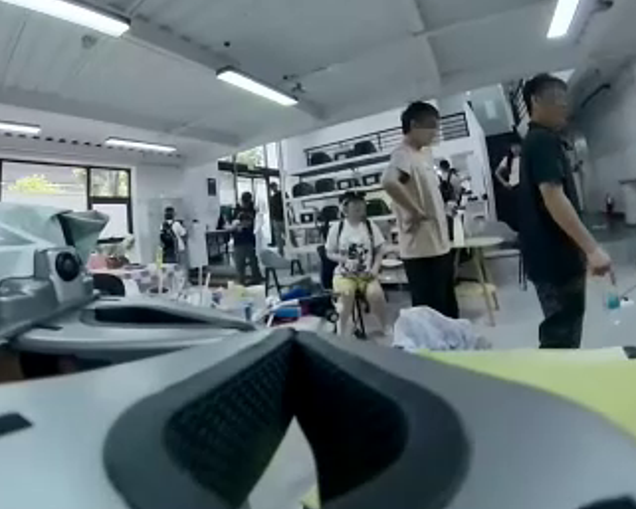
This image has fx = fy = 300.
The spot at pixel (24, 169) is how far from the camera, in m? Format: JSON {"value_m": 3.45}
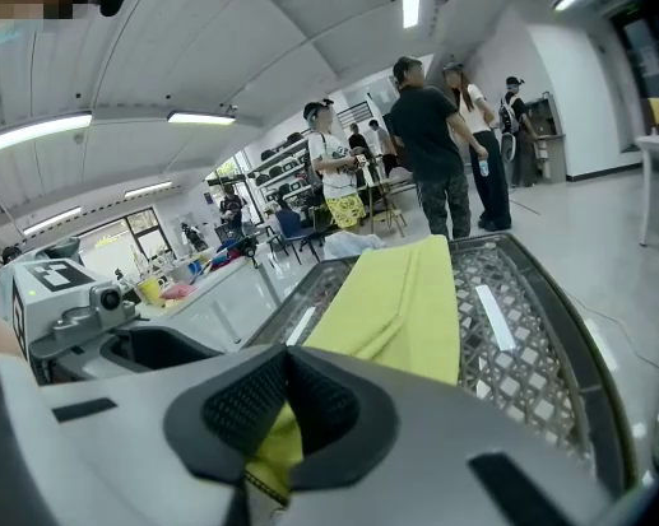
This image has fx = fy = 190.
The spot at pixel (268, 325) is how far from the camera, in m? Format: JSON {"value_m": 0.47}
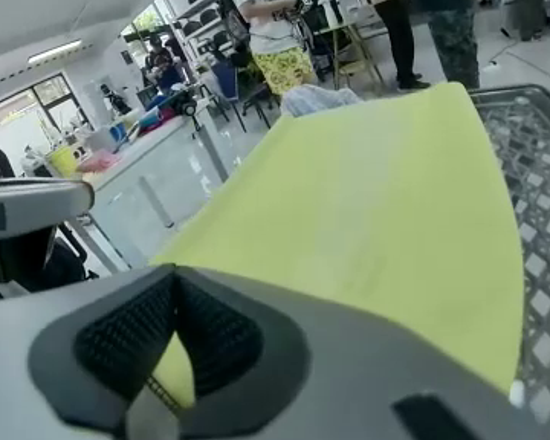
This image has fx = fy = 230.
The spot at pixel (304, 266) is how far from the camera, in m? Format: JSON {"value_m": 0.29}
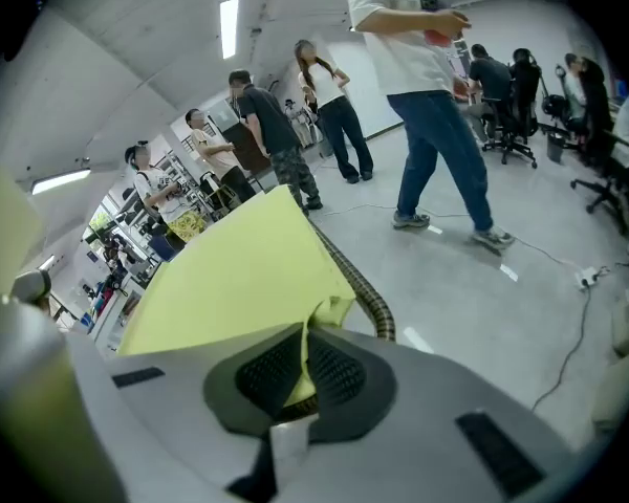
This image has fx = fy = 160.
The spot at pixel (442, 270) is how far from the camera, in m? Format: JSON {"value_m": 0.70}
